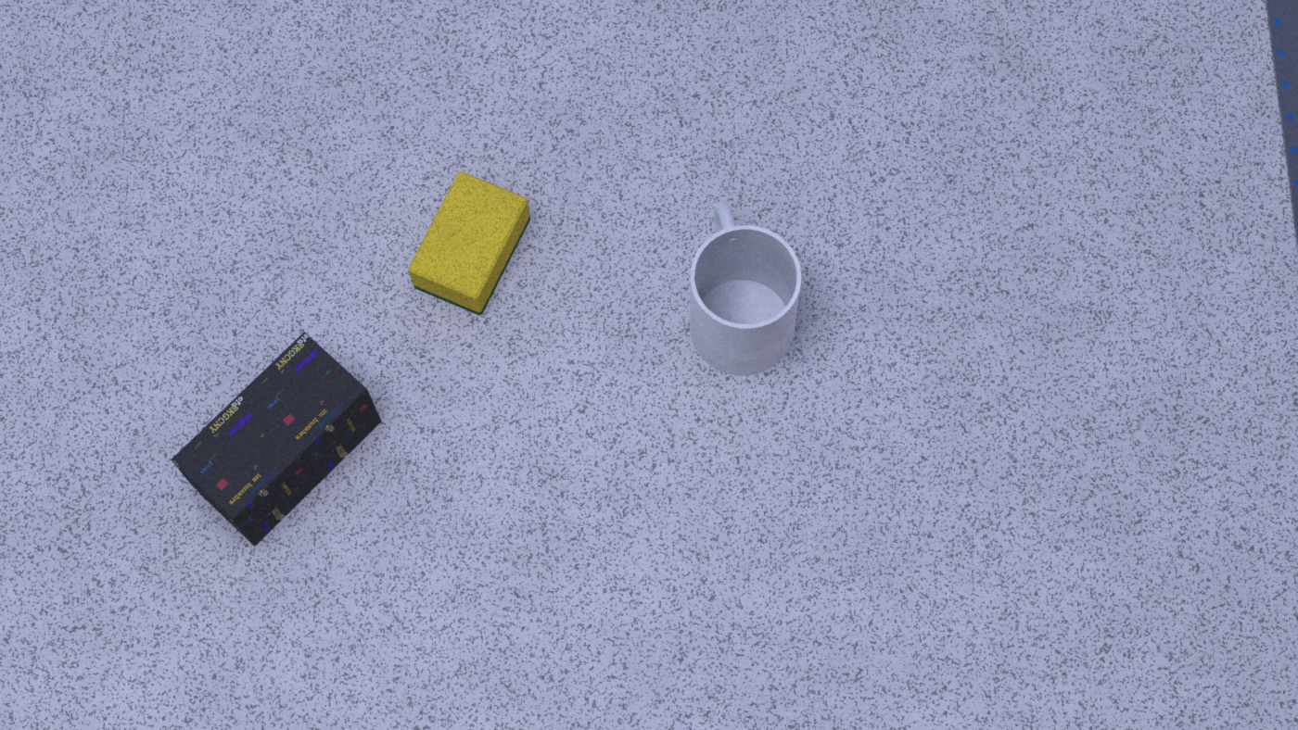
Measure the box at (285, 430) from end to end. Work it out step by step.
Real size: about 13.1 cm
Endpoints: (211, 504), (347, 371)
Size in pixels = sqrt((347 - 211)^2 + (504 - 371)^2) = 190 px
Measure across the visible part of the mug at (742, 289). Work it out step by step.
Real size: about 8.1 cm
Endpoints: (690, 282), (798, 298)
Size in pixels = sqrt((798 - 690)^2 + (298 - 282)^2) = 109 px
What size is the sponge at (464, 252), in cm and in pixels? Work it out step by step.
Real size: about 9.4 cm
Endpoints: (441, 298), (498, 187)
Size in pixels = sqrt((498 - 441)^2 + (298 - 187)^2) = 125 px
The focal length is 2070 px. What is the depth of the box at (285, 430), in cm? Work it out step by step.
Distance from the camera = focal length * real size / size in pixels = 2070 * 13.1 / 190 = 142.7 cm
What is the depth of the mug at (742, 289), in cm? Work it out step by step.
Distance from the camera = focal length * real size / size in pixels = 2070 * 8.1 / 109 = 153.8 cm
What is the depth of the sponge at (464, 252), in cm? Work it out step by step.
Distance from the camera = focal length * real size / size in pixels = 2070 * 9.4 / 125 = 155.7 cm
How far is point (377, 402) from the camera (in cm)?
152.6
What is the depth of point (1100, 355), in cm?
152.9
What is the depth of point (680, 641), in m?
1.46
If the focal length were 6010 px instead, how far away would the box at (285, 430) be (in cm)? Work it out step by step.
Distance from the camera = focal length * real size / size in pixels = 6010 * 13.1 / 190 = 414.4 cm
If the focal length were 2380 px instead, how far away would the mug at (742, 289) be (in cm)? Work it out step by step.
Distance from the camera = focal length * real size / size in pixels = 2380 * 8.1 / 109 = 176.9 cm
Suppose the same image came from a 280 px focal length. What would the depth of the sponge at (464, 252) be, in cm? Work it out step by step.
Distance from the camera = focal length * real size / size in pixels = 280 * 9.4 / 125 = 21.1 cm
